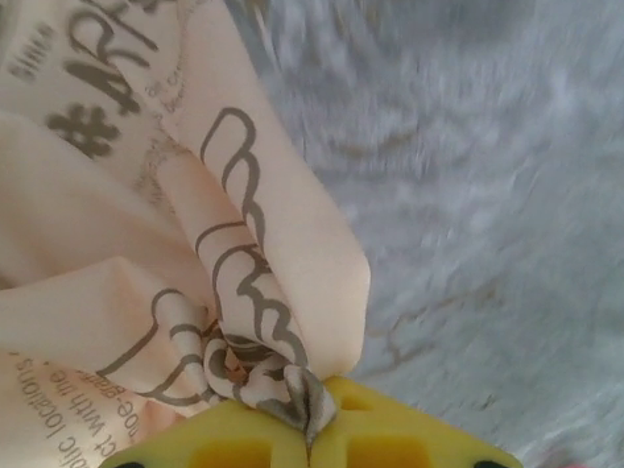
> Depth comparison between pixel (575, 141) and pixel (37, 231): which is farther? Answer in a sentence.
Pixel (575, 141) is the more distant one.
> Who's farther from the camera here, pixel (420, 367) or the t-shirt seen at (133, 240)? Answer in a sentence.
My answer is pixel (420, 367).
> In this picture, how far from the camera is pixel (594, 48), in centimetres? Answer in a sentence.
It's 24.0 centimeters away.
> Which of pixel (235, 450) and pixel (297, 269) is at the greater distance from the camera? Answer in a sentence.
Pixel (297, 269) is the more distant one.
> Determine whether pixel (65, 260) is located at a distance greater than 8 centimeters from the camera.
Yes
